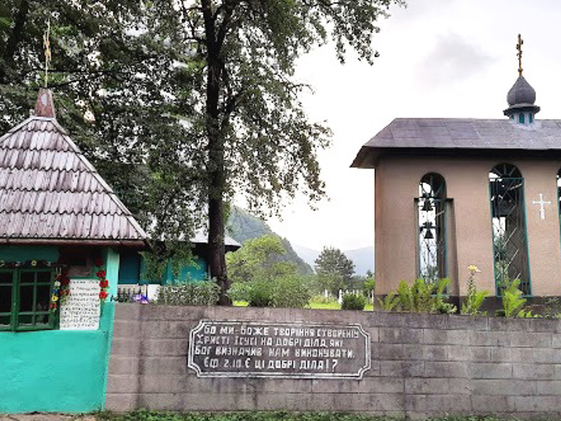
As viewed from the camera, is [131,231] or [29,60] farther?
[29,60]

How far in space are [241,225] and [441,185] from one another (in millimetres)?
10904

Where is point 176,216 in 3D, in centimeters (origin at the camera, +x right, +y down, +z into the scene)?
(-266, 16, 1348)

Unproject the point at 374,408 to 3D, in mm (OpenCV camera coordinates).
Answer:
(1445, 3032, 8070)

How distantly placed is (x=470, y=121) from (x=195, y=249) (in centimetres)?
1345

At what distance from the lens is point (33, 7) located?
1085cm

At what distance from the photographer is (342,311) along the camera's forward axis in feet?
27.2

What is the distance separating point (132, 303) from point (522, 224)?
10.1 metres

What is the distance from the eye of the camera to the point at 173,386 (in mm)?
7638

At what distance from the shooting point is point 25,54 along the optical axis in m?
13.2

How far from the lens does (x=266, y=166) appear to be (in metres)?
13.3

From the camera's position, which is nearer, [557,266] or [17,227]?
[17,227]

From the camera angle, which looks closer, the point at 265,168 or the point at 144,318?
the point at 144,318

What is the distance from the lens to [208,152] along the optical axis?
42.6 ft

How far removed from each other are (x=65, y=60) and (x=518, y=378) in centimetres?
1220

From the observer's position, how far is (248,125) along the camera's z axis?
45.6ft

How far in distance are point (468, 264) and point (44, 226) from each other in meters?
9.64

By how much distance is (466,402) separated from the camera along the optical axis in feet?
27.0

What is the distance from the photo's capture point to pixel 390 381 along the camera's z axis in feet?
26.7

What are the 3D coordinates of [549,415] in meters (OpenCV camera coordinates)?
(4.30, 3.26, 8.33)

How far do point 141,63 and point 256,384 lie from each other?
29.5 feet
